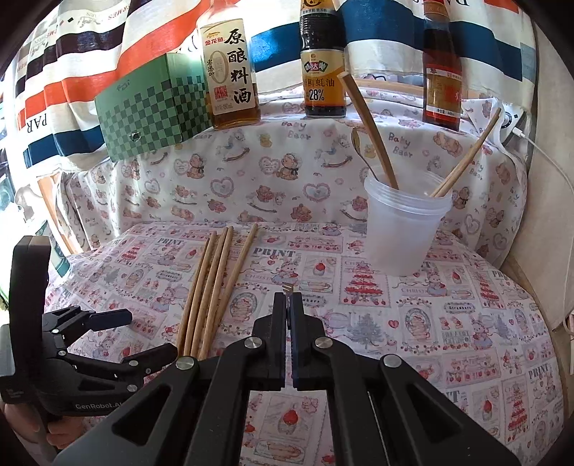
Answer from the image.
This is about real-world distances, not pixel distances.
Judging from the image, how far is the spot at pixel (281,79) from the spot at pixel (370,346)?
Approximately 0.366 m
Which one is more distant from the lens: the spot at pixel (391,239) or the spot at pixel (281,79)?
The spot at pixel (281,79)
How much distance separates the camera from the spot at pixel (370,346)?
Approximately 0.167 m
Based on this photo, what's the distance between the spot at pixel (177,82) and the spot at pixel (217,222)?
Approximately 0.230 m
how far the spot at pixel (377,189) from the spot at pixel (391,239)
Approximately 0.054 m
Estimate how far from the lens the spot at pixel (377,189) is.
Approximately 0.189 m
